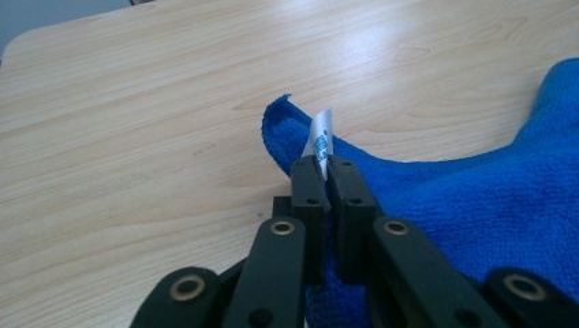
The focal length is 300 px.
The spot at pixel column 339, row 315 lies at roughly three inches from the camera.
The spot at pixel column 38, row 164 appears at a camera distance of seven inches.
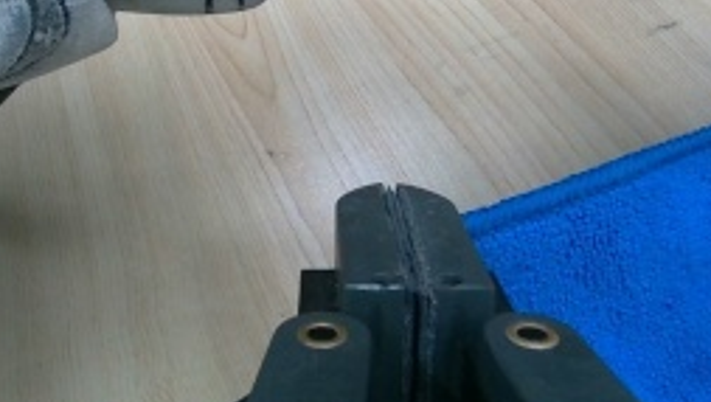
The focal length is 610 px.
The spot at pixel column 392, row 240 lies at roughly four inches from the camera.
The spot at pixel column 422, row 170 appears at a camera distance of nine inches.
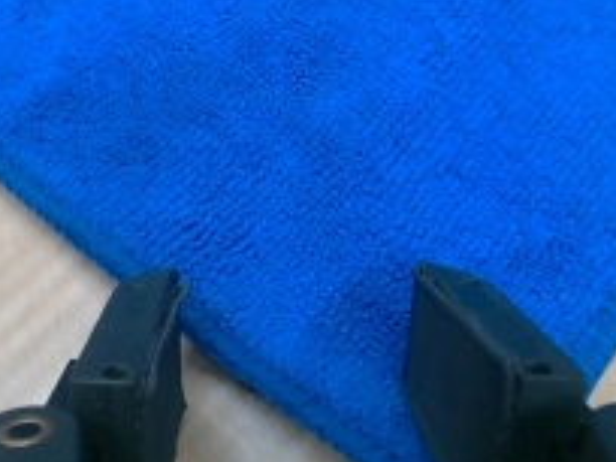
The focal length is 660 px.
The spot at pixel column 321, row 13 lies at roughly five inches from the camera.
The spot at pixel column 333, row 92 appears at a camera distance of five inches.
